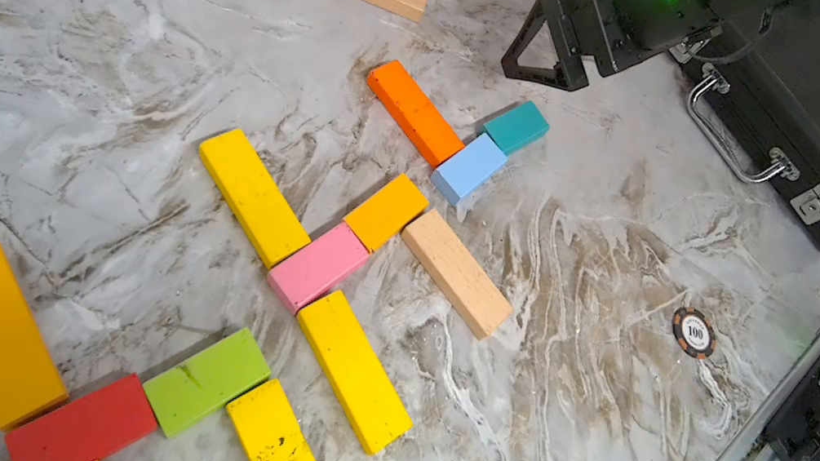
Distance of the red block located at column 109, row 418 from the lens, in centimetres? 27.6 cm
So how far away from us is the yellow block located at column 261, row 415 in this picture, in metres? 0.301 m
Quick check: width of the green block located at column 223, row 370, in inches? 1.2 in
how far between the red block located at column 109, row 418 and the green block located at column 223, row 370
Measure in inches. 2.2 in
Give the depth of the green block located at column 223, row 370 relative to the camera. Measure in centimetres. 30.5 cm
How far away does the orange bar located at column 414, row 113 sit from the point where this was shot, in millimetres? 428 mm
